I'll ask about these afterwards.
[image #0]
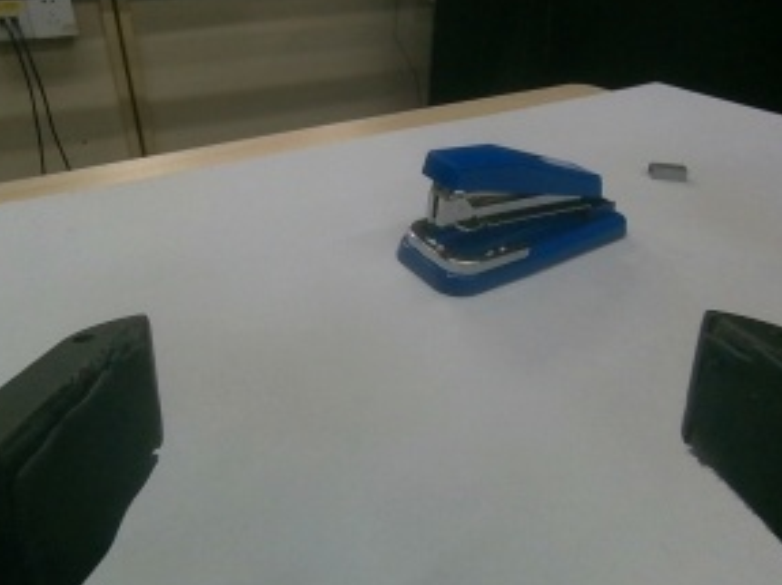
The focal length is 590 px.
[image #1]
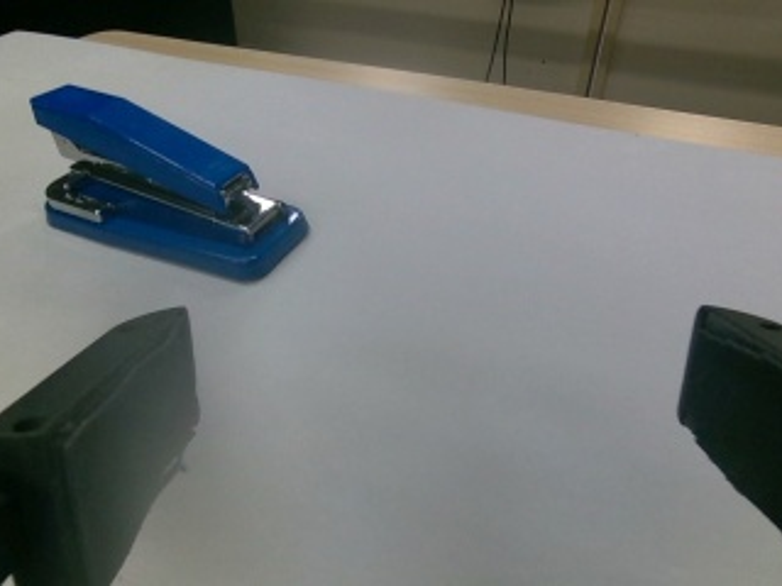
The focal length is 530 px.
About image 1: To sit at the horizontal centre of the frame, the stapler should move right.
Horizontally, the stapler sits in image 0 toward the right.
